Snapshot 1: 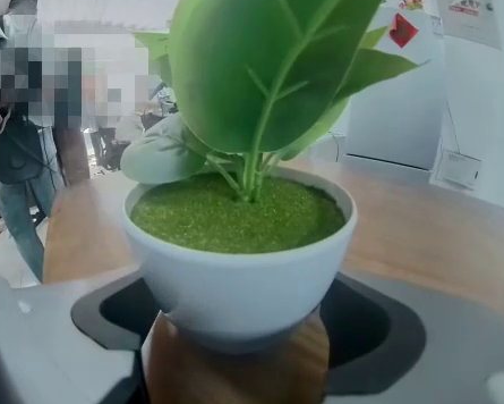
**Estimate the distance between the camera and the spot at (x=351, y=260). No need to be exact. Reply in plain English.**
The spot at (x=351, y=260) is at a depth of 6 in.

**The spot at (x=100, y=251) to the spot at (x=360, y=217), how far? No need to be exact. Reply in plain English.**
Between the spot at (x=100, y=251) and the spot at (x=360, y=217), the distance is 12 in.

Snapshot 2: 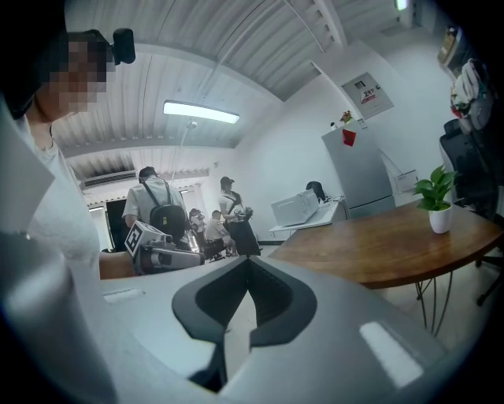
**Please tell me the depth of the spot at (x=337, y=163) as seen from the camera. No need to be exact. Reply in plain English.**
From the look of it, the spot at (x=337, y=163) is 42 in from the camera.

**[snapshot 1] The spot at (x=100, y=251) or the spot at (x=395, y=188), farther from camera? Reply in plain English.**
Between the spot at (x=100, y=251) and the spot at (x=395, y=188), the one lying at greater depth is the spot at (x=395, y=188).

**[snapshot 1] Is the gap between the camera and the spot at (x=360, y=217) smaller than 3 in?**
No

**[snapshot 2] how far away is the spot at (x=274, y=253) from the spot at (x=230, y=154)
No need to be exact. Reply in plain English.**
The vector from the spot at (x=230, y=154) to the spot at (x=274, y=253) has a length of 126 in.

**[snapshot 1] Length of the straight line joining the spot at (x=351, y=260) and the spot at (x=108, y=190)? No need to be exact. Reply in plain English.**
The spot at (x=108, y=190) lies at a distance from the spot at (x=351, y=260) of about 16 in.

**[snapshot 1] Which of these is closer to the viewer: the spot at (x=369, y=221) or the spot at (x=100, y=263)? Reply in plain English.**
Between the spot at (x=369, y=221) and the spot at (x=100, y=263), the lens is nearest to the spot at (x=100, y=263).

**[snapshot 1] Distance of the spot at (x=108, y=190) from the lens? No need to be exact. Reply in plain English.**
The spot at (x=108, y=190) sits 11 in from the camera.

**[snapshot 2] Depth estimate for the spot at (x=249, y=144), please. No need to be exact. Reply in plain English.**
The z-distance from the camera to the spot at (x=249, y=144) is 108 in.

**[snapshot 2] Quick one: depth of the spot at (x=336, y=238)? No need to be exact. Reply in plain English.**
The distance from the camera to the spot at (x=336, y=238) comes out to 21 in.

